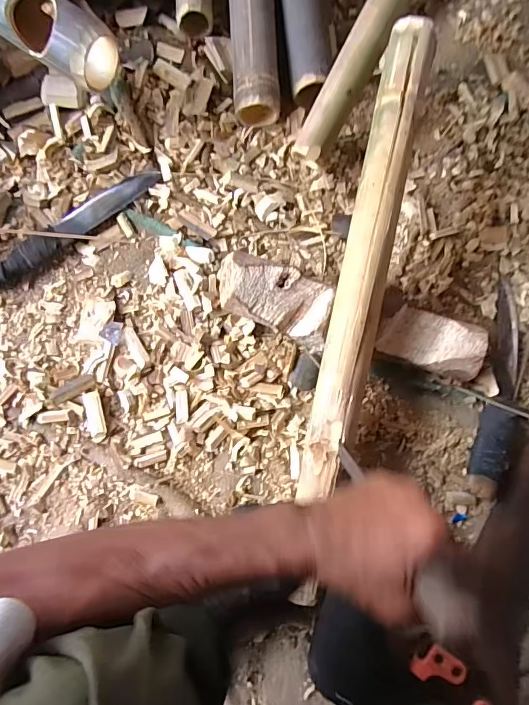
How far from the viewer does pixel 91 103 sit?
569mm

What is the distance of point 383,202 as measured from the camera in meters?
0.467

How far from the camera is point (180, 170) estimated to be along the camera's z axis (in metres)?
0.572

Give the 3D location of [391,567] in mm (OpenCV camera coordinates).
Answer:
(85, 144, 289)

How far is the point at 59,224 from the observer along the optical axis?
0.554 meters

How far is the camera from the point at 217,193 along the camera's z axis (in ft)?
1.869

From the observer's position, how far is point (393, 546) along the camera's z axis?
0.293m

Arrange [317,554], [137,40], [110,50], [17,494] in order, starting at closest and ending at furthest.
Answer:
[317,554]
[110,50]
[17,494]
[137,40]

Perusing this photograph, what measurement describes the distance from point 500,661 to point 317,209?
0.611m

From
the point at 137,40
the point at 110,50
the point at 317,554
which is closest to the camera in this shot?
the point at 317,554

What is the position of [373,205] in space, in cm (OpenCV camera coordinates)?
(12.0, -16.1, 47.4)

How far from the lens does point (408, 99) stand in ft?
1.472

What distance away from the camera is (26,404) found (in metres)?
0.529

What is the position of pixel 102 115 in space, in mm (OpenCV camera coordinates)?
(-216, -314, 572)

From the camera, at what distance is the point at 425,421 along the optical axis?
1.873 ft

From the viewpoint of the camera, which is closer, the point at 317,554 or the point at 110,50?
the point at 317,554

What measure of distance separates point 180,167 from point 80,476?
0.417 metres

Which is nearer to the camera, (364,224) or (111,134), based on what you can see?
(364,224)

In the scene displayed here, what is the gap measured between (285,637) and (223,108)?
2.254 ft

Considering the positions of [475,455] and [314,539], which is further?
[475,455]

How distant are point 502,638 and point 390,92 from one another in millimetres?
663

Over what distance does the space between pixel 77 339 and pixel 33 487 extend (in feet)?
0.612

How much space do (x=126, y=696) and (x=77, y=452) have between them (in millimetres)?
419
